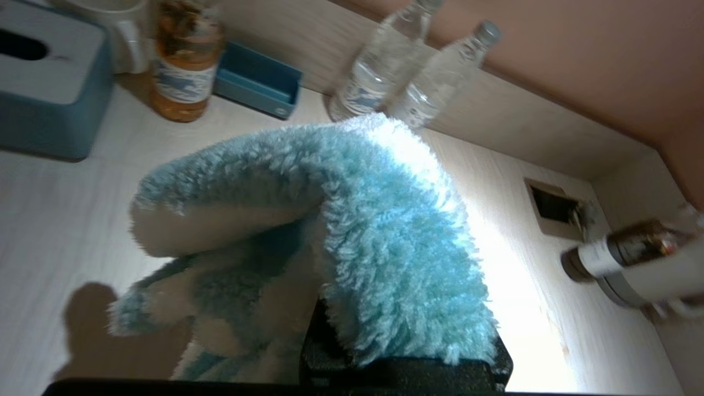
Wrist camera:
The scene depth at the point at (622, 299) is 710 mm.
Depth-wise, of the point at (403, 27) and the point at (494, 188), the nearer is the point at (403, 27).
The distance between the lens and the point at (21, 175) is 341 mm.
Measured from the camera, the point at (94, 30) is 345 mm away.
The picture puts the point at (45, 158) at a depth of 356 mm.
